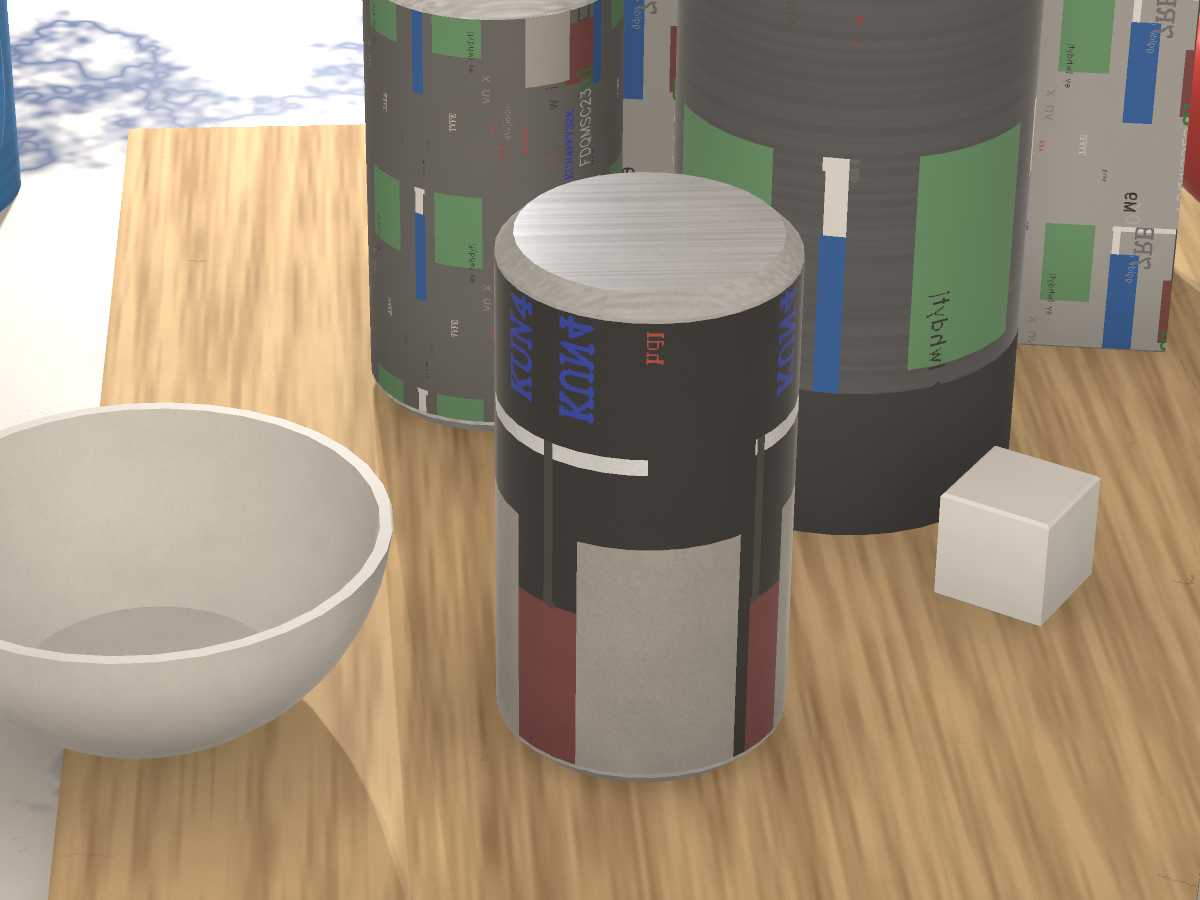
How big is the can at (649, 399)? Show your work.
True size ≈ 13.4 cm
Edges: (649, 172), (649, 781)
Apparent size = 781 - 172 = 609 px
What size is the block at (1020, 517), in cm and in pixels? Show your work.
True size ≈ 3.9 cm
Edges: (993, 611), (1038, 459)
Apparent size = √((1038 - 993)² + (611 - 459)²) = 159 px
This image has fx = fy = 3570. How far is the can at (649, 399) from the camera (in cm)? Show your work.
Distance = focal length × true size / apparent size = 3570 × 13.4 / 609 = 78.6 cm
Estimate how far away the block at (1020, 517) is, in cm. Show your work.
Distance = focal length × true size / apparent size = 3570 × 3.9 / 159 = 87.6 cm
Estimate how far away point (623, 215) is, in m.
0.764
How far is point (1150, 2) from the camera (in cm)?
92.1
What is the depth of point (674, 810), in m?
0.784
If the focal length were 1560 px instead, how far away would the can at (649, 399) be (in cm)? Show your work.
Distance = focal length × true size / apparent size = 1560 × 13.4 / 609 = 34.3 cm
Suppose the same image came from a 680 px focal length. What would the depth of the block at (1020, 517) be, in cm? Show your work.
Distance = focal length × true size / apparent size = 680 × 3.9 / 159 = 16.7 cm
